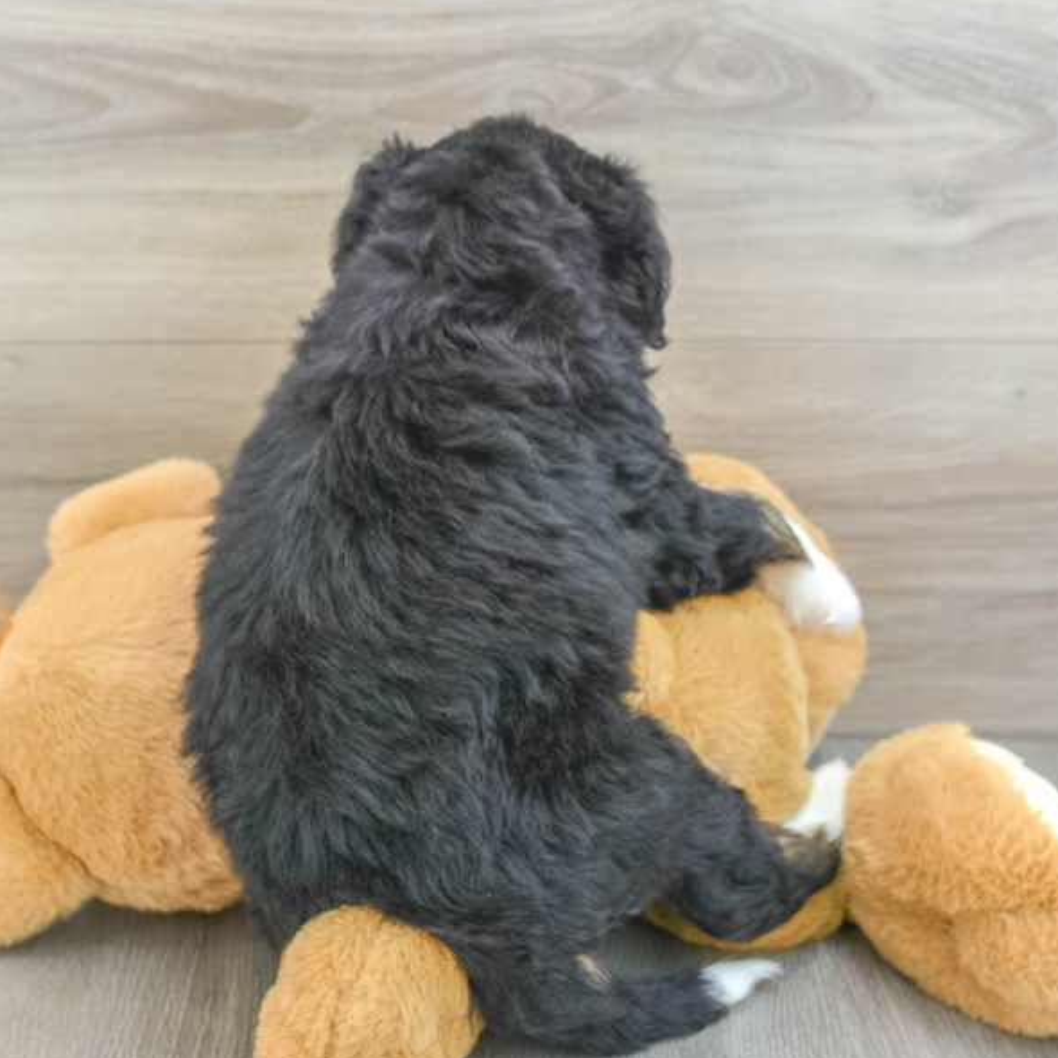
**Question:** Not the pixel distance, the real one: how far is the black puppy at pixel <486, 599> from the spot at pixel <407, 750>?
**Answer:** 49 millimeters.

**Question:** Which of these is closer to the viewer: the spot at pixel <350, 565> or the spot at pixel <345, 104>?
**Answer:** The spot at pixel <350, 565>.

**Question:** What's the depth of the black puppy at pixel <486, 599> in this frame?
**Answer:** 421 millimeters.

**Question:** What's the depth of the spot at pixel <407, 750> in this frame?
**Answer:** 417 millimeters.

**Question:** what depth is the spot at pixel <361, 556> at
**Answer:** 422 millimeters.

